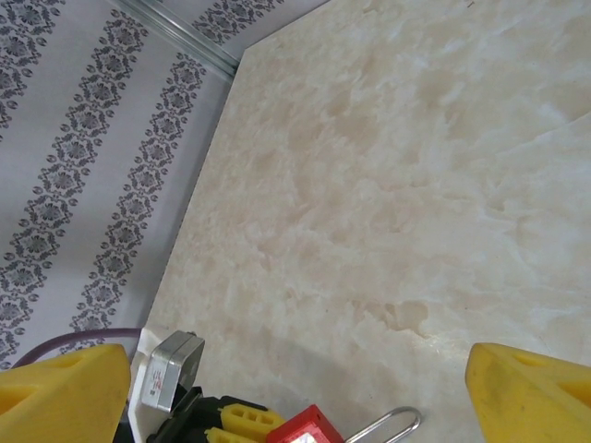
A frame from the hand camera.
How far does the camera sit from the spot at pixel <456, 183>?

~29.8 centimetres

Find the distance between the spot at pixel <150, 109> and the camera.

~72.8 centimetres

distance from camera to the spot at pixel <169, 37>?

~73.4 centimetres

